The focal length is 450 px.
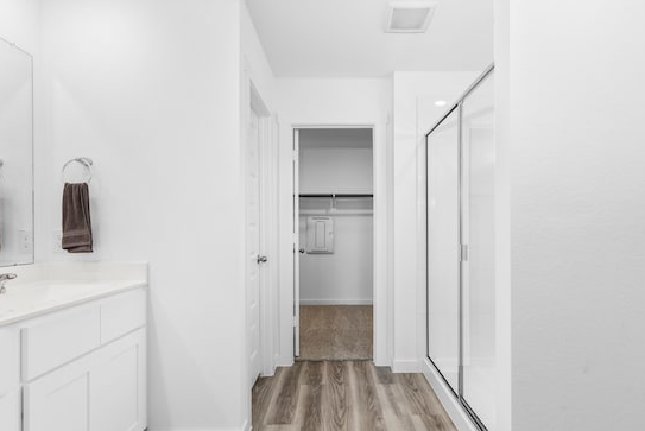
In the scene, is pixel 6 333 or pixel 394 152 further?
pixel 394 152

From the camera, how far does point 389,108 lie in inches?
151

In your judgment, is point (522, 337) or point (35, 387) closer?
point (522, 337)

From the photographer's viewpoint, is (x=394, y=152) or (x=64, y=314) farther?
(x=394, y=152)

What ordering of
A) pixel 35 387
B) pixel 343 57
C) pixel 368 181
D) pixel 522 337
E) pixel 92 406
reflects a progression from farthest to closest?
pixel 368 181 > pixel 343 57 > pixel 92 406 > pixel 35 387 > pixel 522 337

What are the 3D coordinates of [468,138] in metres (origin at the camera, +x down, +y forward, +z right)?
(-0.44, 2.54, 0.84)

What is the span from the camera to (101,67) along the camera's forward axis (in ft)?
7.80

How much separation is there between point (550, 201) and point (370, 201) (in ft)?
18.6

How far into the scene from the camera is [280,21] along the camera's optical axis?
9.33 ft

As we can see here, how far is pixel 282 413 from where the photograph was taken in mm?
2777

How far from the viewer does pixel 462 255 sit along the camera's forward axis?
2.64 meters

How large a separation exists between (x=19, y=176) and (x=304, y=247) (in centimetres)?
488

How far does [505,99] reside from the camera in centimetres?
132

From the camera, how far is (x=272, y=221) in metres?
3.72

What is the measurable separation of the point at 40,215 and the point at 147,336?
2.73 ft

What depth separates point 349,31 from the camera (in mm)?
2962

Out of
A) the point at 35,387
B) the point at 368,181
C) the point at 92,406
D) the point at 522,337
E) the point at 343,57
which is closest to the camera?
the point at 522,337

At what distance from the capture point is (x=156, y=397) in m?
2.32

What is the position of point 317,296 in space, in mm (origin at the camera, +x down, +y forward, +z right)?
(1266, 6946, -69)

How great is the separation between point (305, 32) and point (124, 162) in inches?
57.0

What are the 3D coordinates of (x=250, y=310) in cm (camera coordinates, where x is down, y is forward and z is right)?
(59, 274, -44)

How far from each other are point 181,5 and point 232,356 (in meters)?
1.85

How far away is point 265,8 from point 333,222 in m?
4.48
